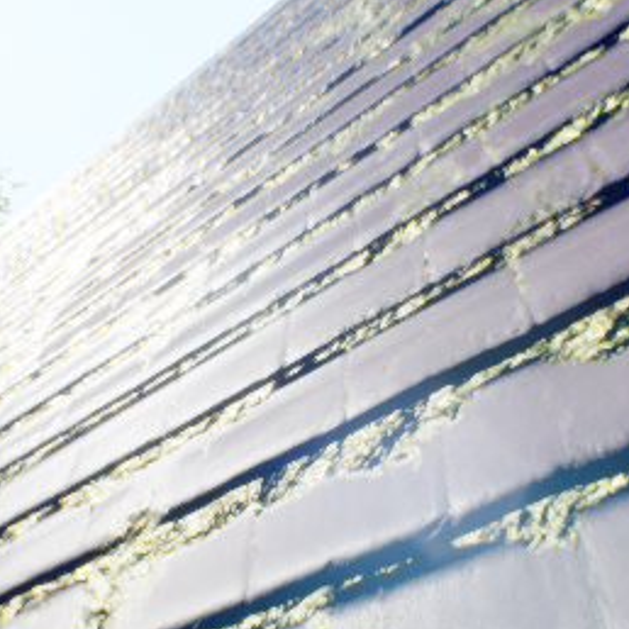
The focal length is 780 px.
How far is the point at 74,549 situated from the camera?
1.95 m

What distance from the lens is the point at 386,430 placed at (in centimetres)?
148

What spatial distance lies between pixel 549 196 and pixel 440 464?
715mm

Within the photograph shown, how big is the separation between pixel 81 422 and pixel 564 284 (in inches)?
67.5

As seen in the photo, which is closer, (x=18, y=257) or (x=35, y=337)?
(x=35, y=337)

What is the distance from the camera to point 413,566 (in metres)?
1.19

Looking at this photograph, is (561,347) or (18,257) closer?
(561,347)

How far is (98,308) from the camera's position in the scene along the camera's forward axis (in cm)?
346

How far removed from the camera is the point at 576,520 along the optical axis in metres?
1.06

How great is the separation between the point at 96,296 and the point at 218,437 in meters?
1.96

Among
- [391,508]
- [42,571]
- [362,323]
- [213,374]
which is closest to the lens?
[391,508]

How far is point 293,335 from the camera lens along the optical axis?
6.66ft

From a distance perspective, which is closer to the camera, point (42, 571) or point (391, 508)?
point (391, 508)

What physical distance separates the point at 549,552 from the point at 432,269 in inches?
34.6

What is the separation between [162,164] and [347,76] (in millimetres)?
1760

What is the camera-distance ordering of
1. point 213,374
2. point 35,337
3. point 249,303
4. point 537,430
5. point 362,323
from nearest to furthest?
1. point 537,430
2. point 362,323
3. point 213,374
4. point 249,303
5. point 35,337

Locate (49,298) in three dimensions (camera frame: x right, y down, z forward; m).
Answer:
(-1.45, -0.07, 4.25)

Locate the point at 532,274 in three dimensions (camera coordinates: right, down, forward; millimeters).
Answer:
(428, -74, 1553)

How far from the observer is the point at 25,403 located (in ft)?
10.3

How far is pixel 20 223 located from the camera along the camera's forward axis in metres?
7.45

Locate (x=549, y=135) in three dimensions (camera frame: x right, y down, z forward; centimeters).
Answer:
(57, -43, 193)

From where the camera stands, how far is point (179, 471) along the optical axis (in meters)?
1.89

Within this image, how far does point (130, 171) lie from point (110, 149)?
5.36ft
